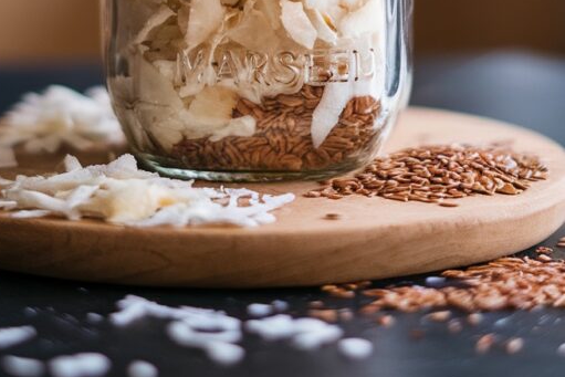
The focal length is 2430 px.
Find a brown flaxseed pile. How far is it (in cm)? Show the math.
Position in the image: (438, 176)
Opposite edges: (310, 191), (545, 167)
Size in the image = sqrt((545 - 310)^2 + (191 - 167)^2) = 236 px
Actual size: about 6.3 cm
Distance from the camera = focal length * actual size / size in the image = 2430 * 6.3 / 236 = 64.9 cm
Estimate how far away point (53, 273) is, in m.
0.594
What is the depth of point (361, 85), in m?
0.639
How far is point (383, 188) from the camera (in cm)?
63.1
